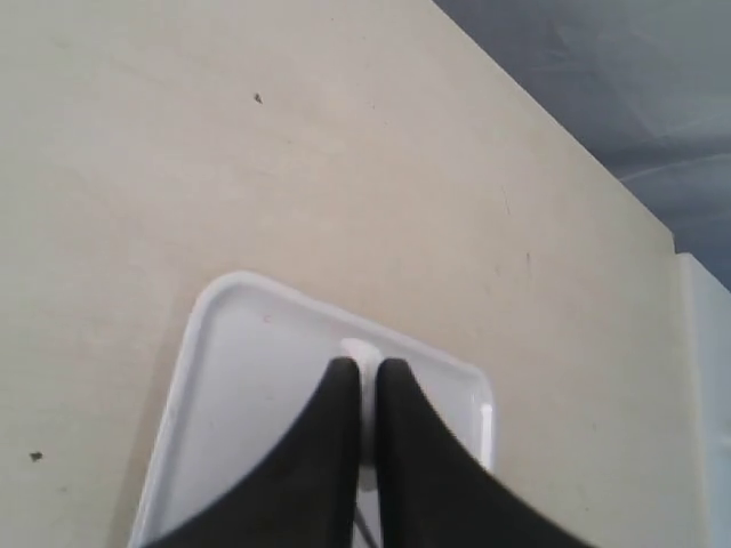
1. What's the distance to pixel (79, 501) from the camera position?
From the lens, pixel (79, 501) is about 223mm away.
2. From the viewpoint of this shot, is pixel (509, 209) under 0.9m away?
Yes
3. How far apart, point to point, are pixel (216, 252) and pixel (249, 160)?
Pixel (249, 160) lies at a distance from pixel (216, 252) of about 58mm.
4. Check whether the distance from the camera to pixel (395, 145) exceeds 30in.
No
